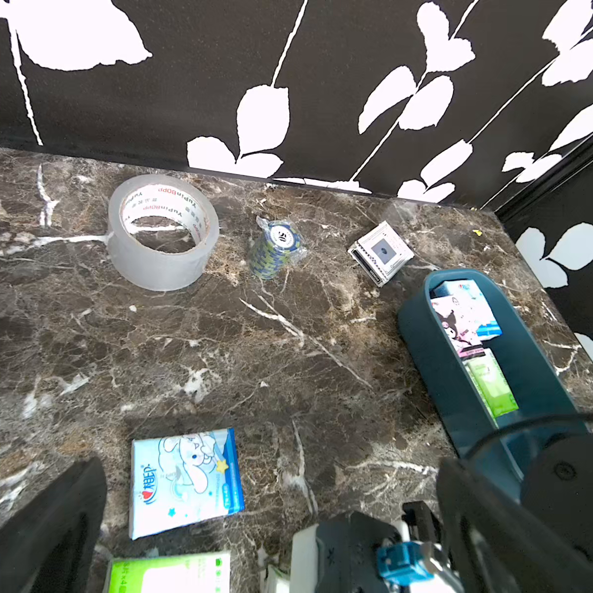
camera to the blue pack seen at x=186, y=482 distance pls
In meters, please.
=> About 0.226 m
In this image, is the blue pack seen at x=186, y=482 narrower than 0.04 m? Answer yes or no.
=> No
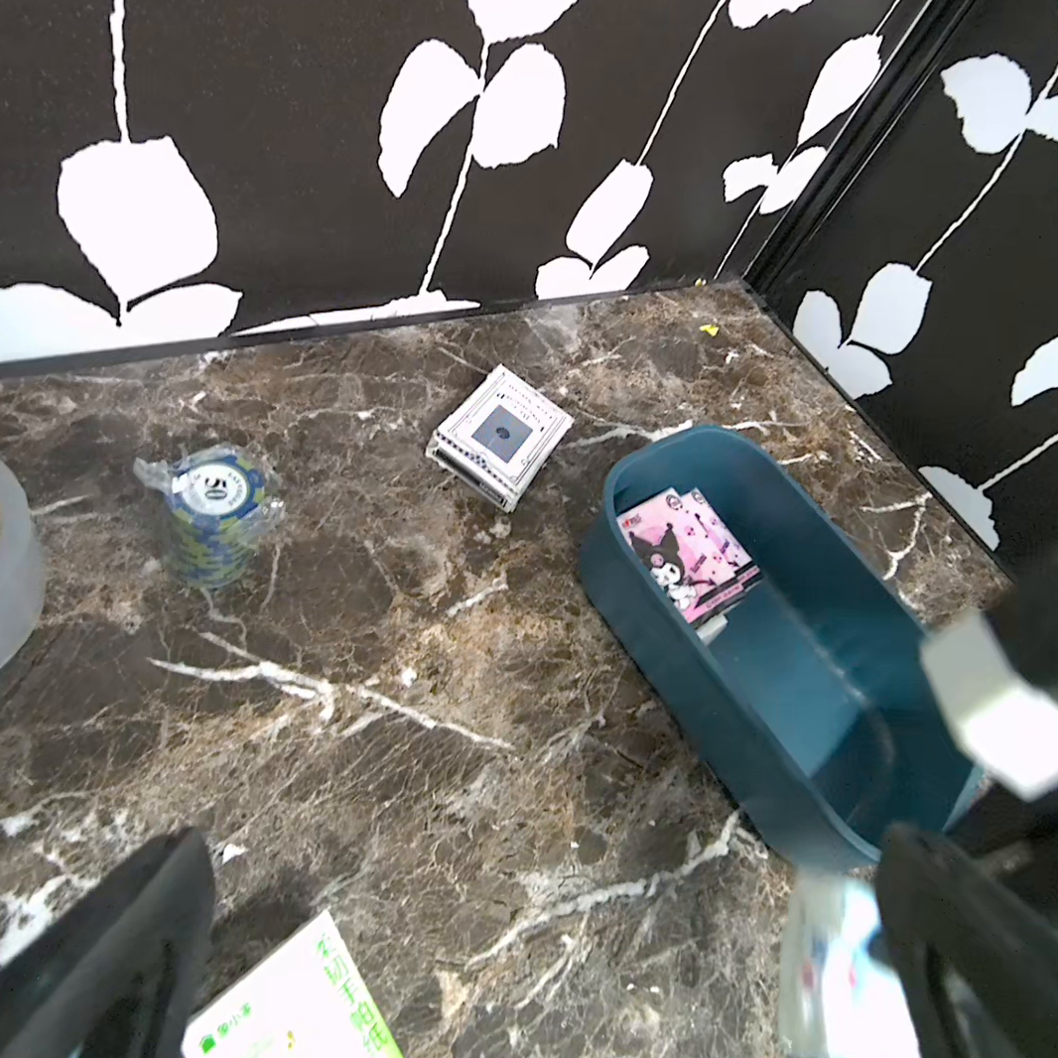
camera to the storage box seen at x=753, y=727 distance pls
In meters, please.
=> About 0.326 m
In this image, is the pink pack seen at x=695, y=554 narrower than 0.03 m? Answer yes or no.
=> No
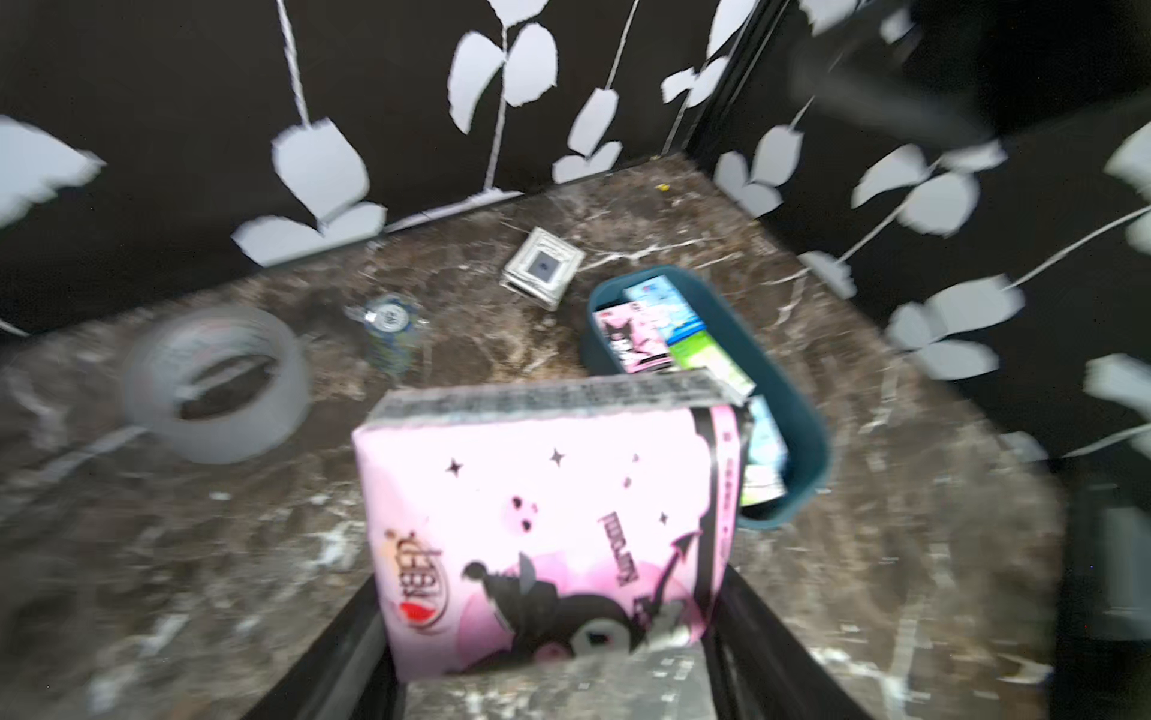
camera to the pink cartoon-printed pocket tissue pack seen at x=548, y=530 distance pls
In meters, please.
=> About 0.068 m
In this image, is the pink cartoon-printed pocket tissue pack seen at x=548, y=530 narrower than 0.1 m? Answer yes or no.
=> Yes
